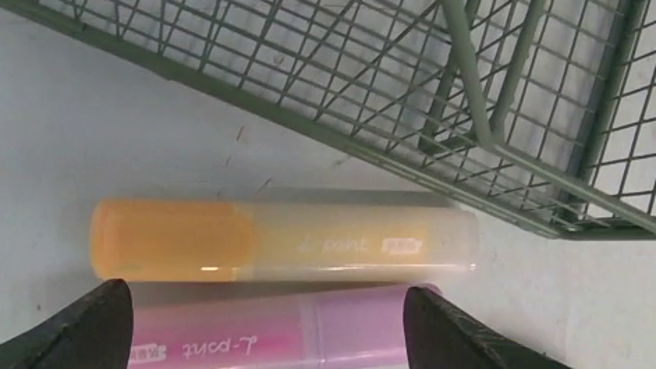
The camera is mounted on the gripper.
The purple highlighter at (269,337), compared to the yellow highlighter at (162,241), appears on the right side in the image.
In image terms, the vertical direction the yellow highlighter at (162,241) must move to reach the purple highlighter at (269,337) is down.
